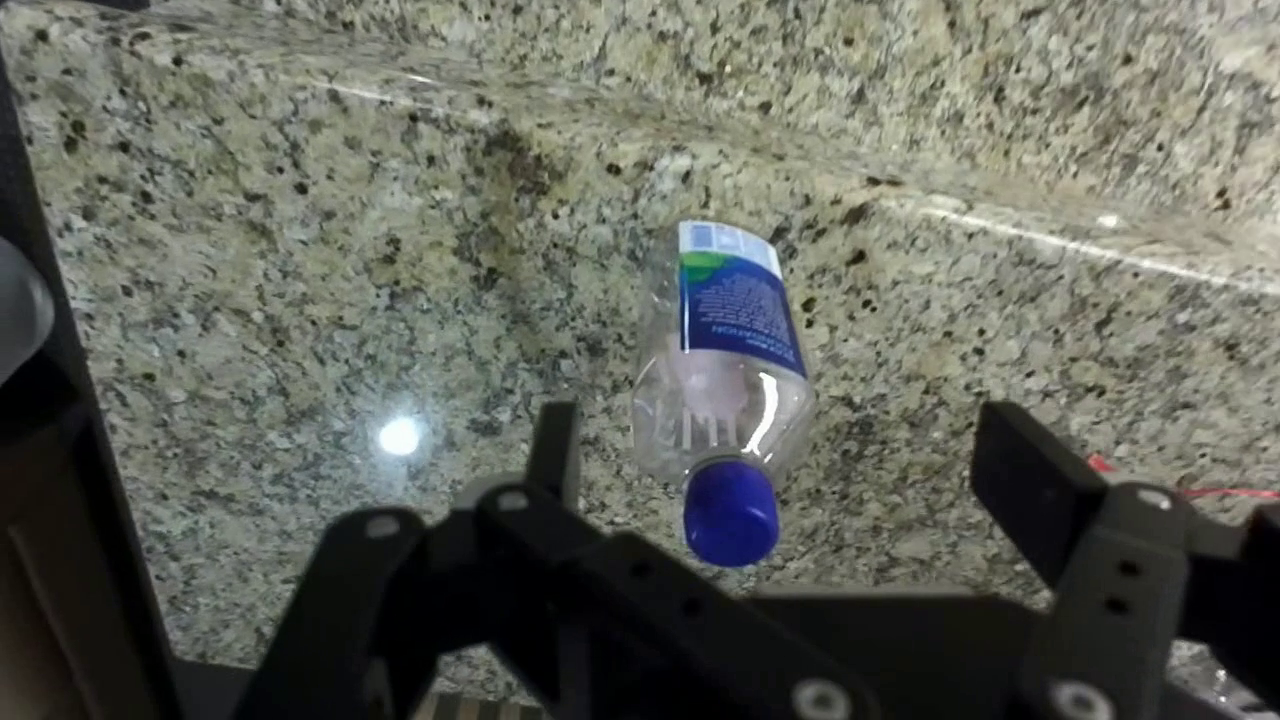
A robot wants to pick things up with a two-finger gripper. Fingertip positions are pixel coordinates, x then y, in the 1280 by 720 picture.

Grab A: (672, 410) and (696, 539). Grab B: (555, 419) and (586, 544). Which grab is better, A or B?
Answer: A

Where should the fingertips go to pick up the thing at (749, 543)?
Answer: [[622, 476], [825, 494]]

